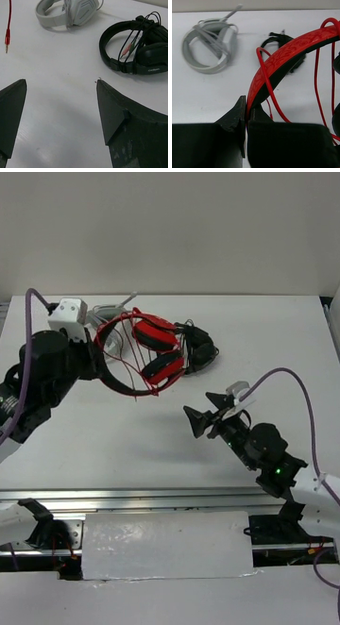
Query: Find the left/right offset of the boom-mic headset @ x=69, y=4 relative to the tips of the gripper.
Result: Right 1.2 cm
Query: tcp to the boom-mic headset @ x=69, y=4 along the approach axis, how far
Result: ~36.2 cm
